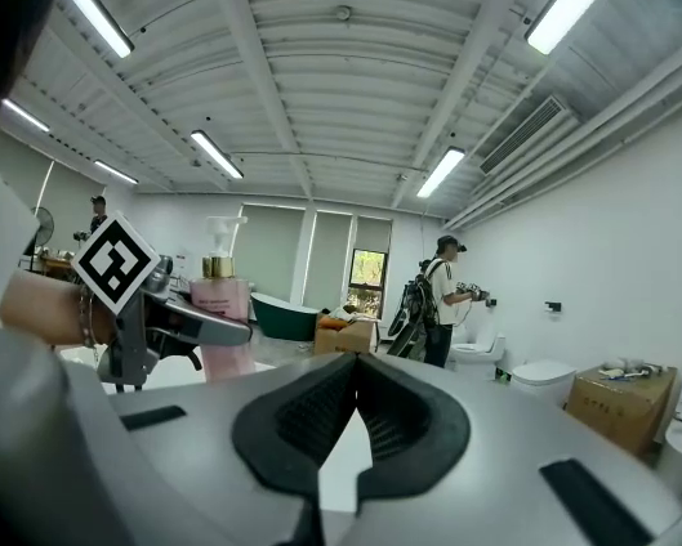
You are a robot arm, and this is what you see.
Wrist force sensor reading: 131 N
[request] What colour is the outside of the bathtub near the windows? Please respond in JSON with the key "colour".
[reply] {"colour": "dark green"}
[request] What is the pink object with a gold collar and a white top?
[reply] It is a pump bottle.
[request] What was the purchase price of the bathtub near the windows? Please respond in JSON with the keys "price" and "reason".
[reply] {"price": null, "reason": "The purchase price cannot be determined from the photo."}
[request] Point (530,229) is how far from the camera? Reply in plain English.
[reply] The depth of point (530,229) is 1.74 m.
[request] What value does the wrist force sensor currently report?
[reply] The wrist force sensor reports 131 N.
